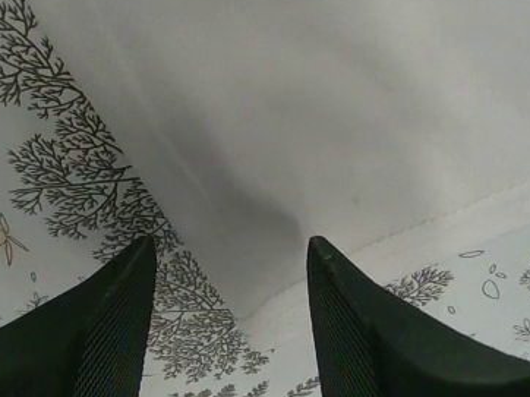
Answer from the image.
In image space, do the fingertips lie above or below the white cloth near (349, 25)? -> below
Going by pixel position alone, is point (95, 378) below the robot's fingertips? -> yes
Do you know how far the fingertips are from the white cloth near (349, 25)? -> roughly 6.2 cm
